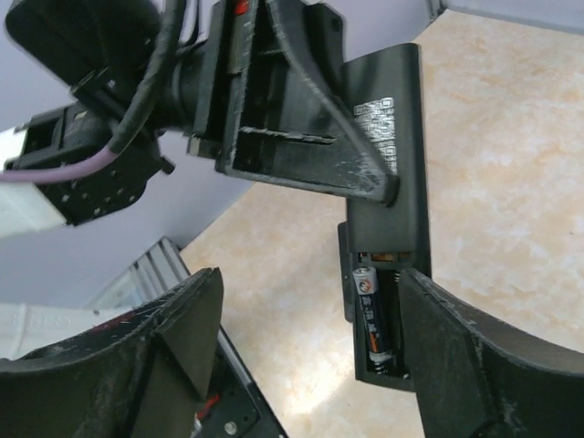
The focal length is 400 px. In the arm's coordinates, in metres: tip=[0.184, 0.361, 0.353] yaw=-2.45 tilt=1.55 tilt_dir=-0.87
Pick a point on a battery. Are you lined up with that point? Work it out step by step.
Battery: pixel (365, 274)
Spot straight below the gripper: (349, 324)
Error right in the picture ≈ 0.015 m
Error up in the picture ≈ 0.012 m
Picture right, in the arm's axes = (cos(yaw), sin(yaw)) = (cos(-2.45), sin(-2.45)) = (-0.770, -0.638)
Picture up, in the arm's axes = (-sin(yaw), cos(yaw)) = (0.638, -0.770)
Move = error right × picture right + error up × picture up = 0.015 × (-0.770, -0.638) + 0.012 × (0.638, -0.770) = (-0.004, -0.019) m
Goal = tip + move = (0.184, 0.361) + (-0.004, -0.019) = (0.180, 0.342) m
Distance to move = √((-0.004)² + (-0.019)²) = 0.019 m
Lined up (within 0.02 m)? 0.019 < 0.02, so yes
